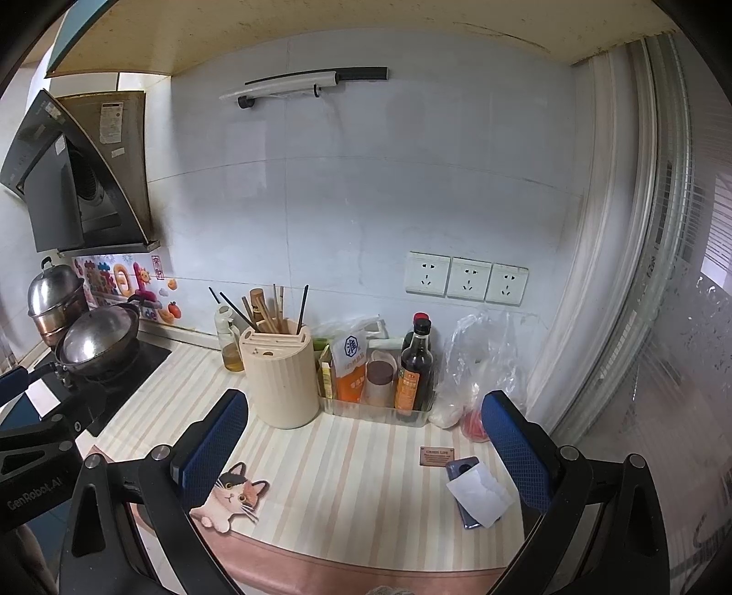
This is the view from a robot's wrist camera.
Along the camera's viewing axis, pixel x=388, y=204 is 502 mm out.
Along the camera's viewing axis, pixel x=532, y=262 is 502 mm out.
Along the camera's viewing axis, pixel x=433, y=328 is 618 mm out.
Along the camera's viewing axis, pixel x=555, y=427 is 478 mm out.
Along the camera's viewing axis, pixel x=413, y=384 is 525 mm out.
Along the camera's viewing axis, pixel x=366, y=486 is 447 mm out.
